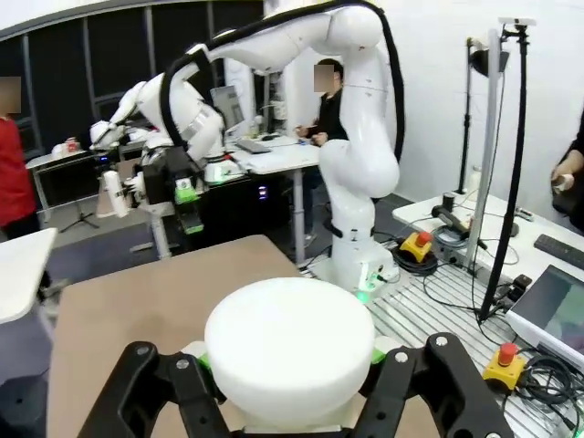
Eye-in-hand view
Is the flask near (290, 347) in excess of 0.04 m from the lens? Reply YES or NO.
YES
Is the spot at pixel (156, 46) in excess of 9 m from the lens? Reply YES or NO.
NO
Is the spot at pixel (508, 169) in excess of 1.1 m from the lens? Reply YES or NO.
YES
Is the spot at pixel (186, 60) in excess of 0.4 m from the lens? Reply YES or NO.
YES
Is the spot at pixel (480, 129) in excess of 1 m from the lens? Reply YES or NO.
YES
